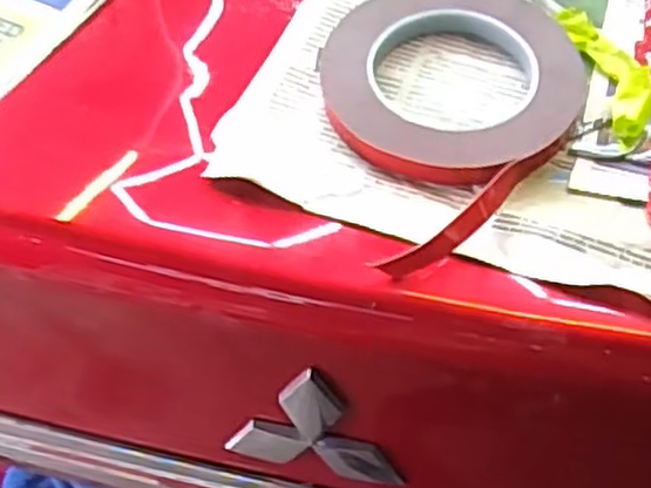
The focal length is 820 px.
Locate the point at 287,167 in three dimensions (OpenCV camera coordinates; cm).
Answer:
(-1.5, -3.4, 37.4)

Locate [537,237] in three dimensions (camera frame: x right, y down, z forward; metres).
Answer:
(0.091, -0.003, 0.344)

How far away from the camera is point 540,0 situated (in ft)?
1.437

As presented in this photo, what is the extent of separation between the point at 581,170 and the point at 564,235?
42mm

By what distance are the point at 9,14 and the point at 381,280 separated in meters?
0.249

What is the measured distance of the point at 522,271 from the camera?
0.336 meters

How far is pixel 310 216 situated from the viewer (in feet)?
1.186

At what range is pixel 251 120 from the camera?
391mm

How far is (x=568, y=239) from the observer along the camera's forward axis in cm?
34.3

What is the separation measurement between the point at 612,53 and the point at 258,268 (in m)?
0.213

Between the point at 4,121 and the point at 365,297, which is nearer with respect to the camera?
the point at 365,297

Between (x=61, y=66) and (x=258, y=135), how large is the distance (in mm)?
112

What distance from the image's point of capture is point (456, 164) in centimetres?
37.3

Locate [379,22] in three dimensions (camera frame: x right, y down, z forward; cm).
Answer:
(2.8, -10.9, 41.6)

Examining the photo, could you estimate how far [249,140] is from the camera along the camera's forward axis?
0.381m

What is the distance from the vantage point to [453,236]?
34.3 centimetres

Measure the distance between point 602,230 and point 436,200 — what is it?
0.073 metres

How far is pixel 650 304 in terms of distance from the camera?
0.319 m

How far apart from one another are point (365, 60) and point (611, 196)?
0.134 m
